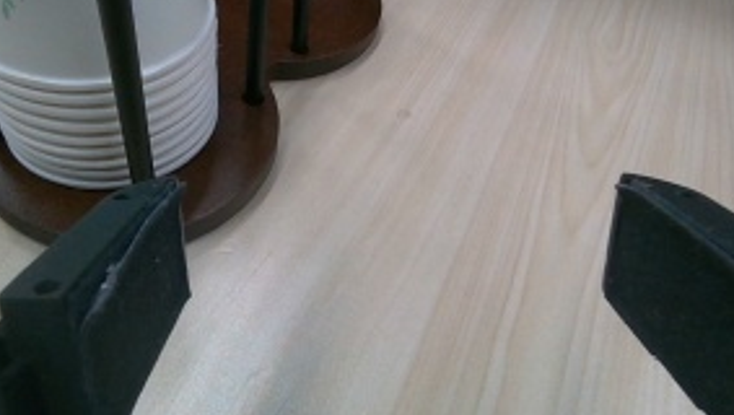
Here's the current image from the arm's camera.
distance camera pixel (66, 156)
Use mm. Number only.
163
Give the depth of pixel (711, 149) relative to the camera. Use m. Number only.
0.264
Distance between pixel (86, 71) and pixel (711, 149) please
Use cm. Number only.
26.2
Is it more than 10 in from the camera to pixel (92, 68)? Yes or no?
no
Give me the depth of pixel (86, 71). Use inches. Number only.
5.6
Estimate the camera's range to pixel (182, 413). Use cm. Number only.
15.5
